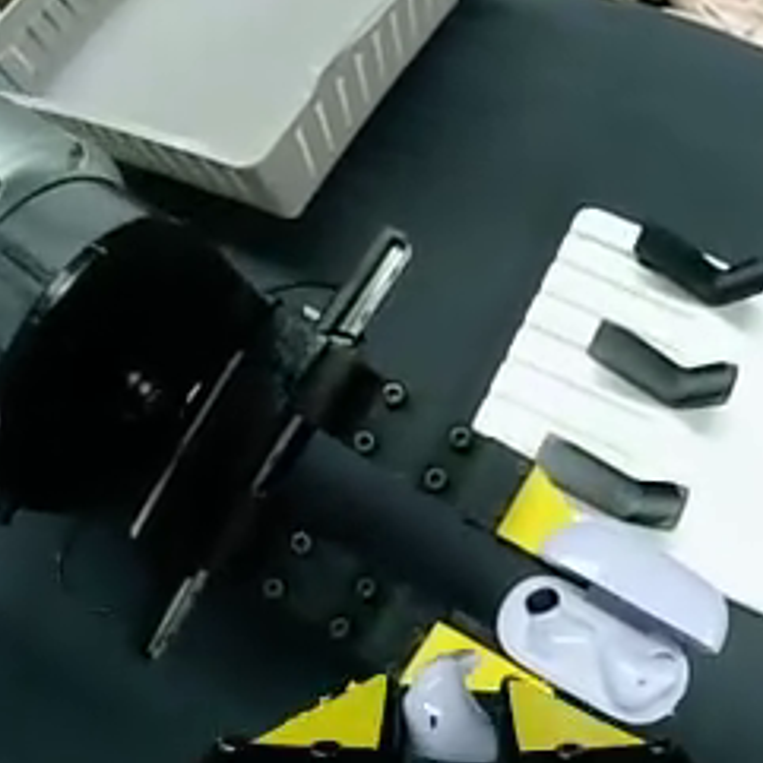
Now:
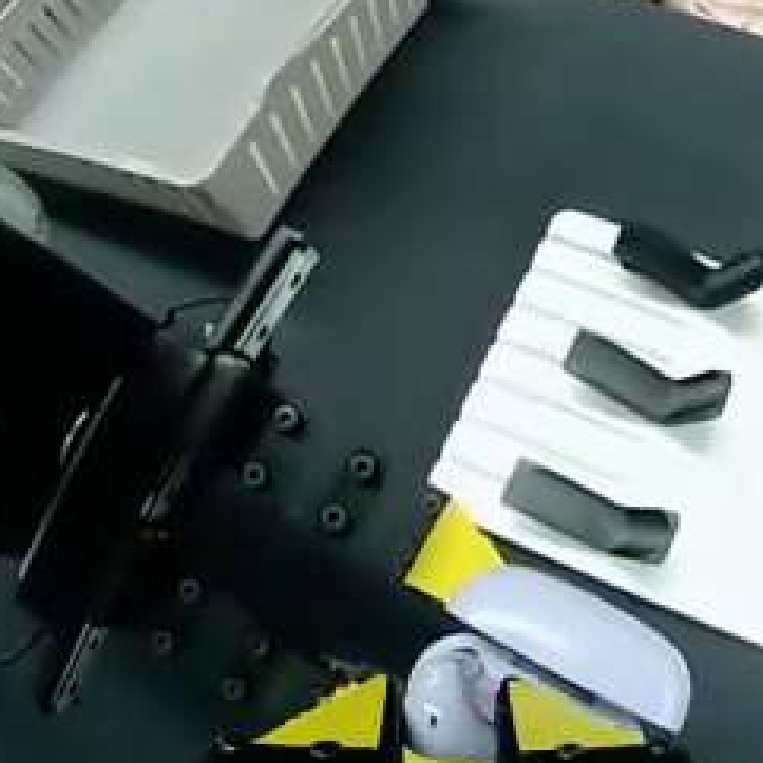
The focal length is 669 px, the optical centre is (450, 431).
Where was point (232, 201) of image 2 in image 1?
[277, 183]
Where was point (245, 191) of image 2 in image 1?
[289, 174]
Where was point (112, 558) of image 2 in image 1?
[229, 514]
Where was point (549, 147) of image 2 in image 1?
[571, 144]
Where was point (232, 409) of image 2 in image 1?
[345, 385]
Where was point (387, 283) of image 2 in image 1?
[421, 267]
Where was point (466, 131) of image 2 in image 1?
[495, 126]
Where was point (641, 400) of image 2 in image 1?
[655, 385]
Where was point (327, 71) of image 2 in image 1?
[368, 63]
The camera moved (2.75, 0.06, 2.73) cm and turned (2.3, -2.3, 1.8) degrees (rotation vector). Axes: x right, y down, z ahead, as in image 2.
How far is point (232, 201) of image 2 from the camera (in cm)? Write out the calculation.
In image 1: (277, 183)
Lens distortion: too large to triangulate
Depth ≈ 31.0 cm
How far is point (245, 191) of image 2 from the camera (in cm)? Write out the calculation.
In image 1: (289, 174)
Lens distortion: too large to triangulate
Depth ≈ 31.6 cm
